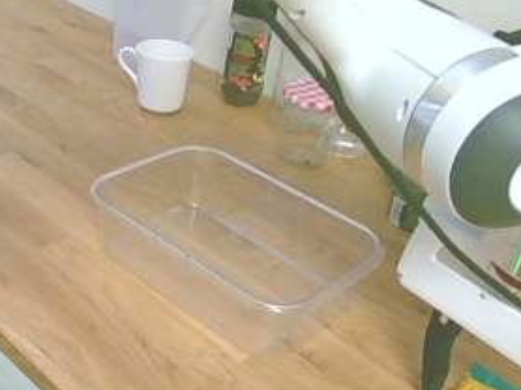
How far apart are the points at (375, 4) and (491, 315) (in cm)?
24.8
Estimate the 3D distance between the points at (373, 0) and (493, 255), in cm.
19.3
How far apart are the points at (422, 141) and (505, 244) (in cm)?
12.3
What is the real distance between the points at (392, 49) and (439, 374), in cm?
29.3
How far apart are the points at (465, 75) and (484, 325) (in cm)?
22.1
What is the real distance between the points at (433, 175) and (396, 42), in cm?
9.6
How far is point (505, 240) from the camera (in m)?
0.487
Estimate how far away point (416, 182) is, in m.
0.441
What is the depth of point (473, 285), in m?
0.547
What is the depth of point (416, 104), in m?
0.420
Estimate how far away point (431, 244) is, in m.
0.568
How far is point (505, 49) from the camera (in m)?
0.409
